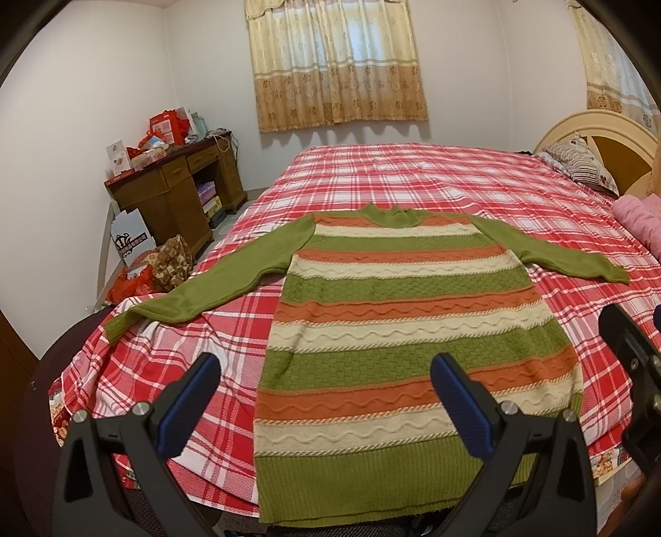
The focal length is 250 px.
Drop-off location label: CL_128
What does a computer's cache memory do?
It keeps frequently used data close to the processor so it can be reached faster.
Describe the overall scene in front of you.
I see a bedroom with a bed covered in a red and white plaid sheet. A long-sleeved knit garment with green, orange and cream stripes is spread out on it. A brown wooden desk with bags and other items on and around it stands against the white wall.
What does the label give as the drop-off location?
The drop-off location is CL_128.
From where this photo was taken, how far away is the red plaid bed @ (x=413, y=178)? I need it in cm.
73.7
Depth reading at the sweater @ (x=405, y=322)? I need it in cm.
30.3
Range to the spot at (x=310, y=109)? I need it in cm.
181.3
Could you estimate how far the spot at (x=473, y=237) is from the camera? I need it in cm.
43.2
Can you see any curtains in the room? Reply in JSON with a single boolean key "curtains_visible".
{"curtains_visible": true}
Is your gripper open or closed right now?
It is open.
